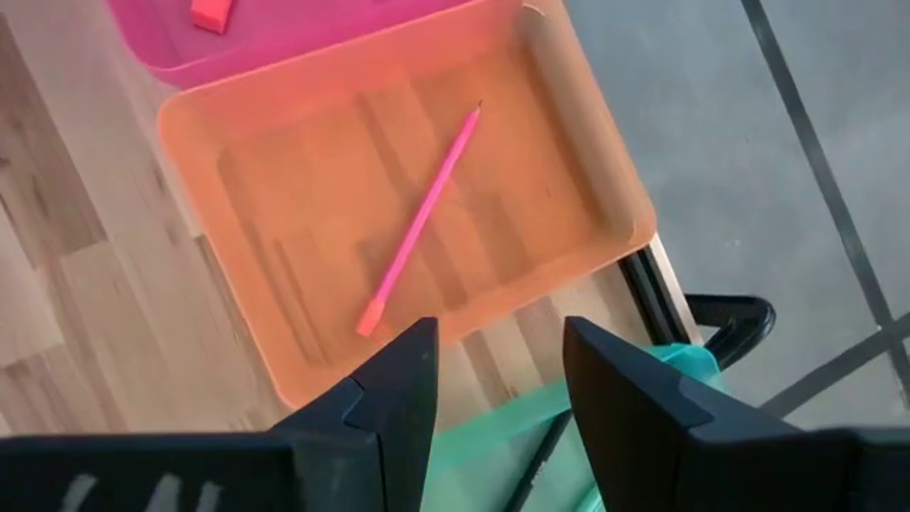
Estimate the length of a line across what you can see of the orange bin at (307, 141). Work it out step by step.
Actual span ≈ 20.3 cm
Edge pixels: (348, 41), (475, 329)
Span in the image = √((475 - 348)² + (329 - 41)²) = 315 px
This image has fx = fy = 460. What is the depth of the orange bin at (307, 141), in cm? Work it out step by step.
Distance from the camera = focal length × actual span / span in the image = 460 × 20.3 / 315 = 29.6 cm
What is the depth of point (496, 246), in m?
0.35
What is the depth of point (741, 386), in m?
1.40
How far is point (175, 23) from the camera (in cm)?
30.9
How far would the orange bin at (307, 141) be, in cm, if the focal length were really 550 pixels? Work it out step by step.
Distance from the camera = focal length × actual span / span in the image = 550 × 20.3 / 315 = 35.4 cm
